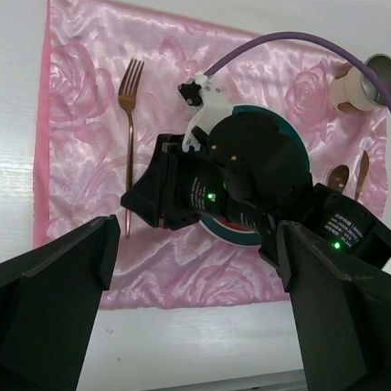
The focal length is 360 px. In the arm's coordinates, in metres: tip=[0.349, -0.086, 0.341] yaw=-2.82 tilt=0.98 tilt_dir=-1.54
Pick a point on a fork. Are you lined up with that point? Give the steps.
Fork: at (131, 130)
Going straight down, the gripper lands at: (105, 209)
Gap right in the image ≈ 0.030 m
Gap up in the image ≈ 0.102 m
Image right, in the arm's axes = (cos(yaw), sin(yaw)) = (cos(-2.82), sin(-2.82)) = (-0.949, -0.316)
Image up, in the arm's axes = (-sin(yaw), cos(yaw)) = (0.316, -0.949)
Move = gap right * image right + gap up * image up = 0.030 * (-0.949, -0.316) + 0.102 * (0.316, -0.949) = (0.004, -0.106) m
Goal = tip + move = (0.349, -0.086) + (0.004, -0.106) = (0.353, -0.192) m
Distance to move = sqrt(0.004^2 + (-0.106)^2) = 0.106 m
Lined up (within 0.02 m)? 0.106 >= 0.02, so no
